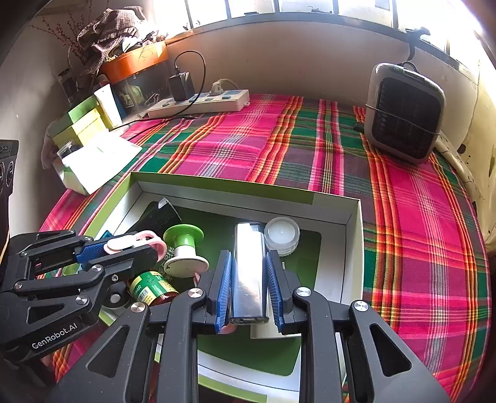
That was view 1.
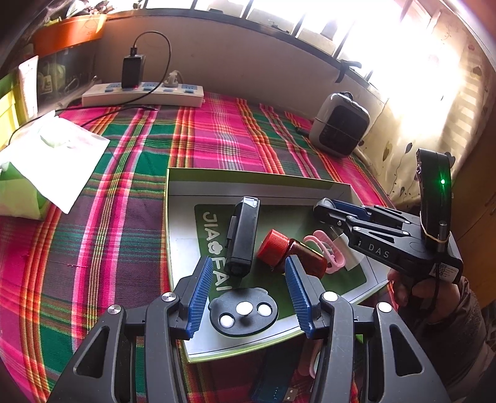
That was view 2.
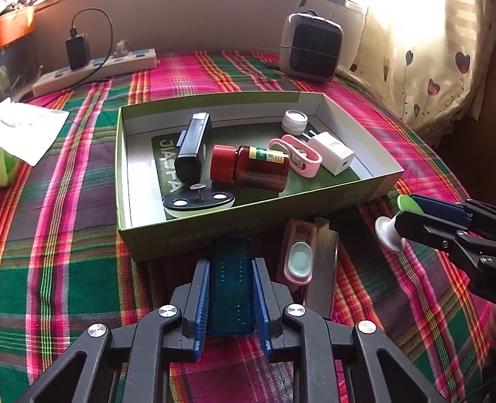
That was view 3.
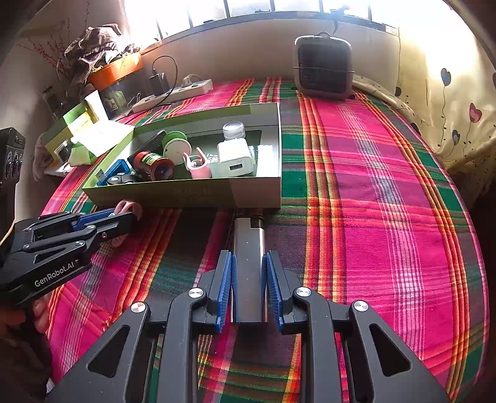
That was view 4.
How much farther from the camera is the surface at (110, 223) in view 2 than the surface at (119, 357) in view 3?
80 millimeters
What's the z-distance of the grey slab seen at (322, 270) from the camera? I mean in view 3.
about 141 millimeters
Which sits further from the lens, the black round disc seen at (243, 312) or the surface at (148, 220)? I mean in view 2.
the surface at (148, 220)
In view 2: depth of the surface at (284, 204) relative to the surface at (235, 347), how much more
about 113 millimeters
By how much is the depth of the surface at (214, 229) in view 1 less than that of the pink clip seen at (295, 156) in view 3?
30 millimeters
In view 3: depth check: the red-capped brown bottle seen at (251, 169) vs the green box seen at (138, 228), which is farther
the red-capped brown bottle
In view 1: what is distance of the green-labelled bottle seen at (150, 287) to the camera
about 110 millimeters
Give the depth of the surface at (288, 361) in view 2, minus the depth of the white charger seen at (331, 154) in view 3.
-93 millimeters
